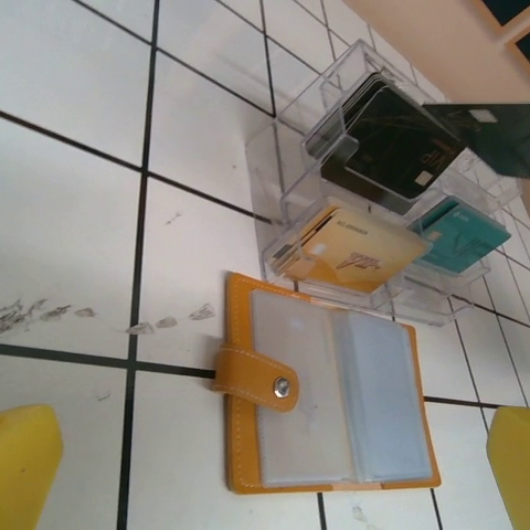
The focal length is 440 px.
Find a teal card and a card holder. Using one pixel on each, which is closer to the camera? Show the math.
Teal card: pixel (458, 234), depth: about 30.6 cm
Card holder: pixel (320, 403), depth: about 22.2 cm
Compare the depths: 22.2 < 30.6
Answer: card holder
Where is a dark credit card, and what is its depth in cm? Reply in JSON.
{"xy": [502, 138], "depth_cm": 23.9}
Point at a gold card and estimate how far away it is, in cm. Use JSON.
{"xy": [342, 252], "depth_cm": 25.4}
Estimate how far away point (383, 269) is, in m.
0.282
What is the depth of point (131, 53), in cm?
25.2
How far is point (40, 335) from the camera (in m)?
0.157
